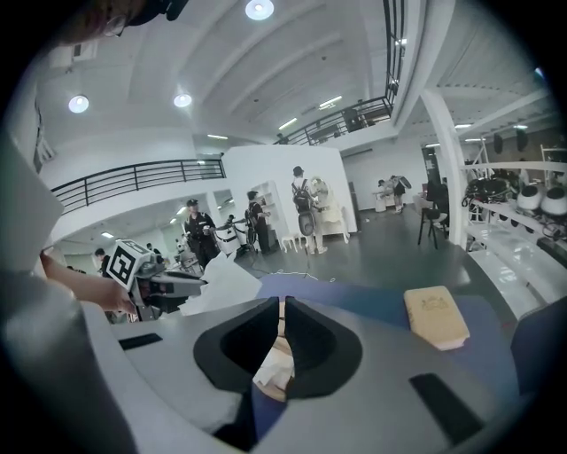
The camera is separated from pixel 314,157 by 9.7 ft.
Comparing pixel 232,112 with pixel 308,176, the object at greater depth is pixel 232,112.
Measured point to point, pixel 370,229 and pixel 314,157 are 7.6 ft apart.
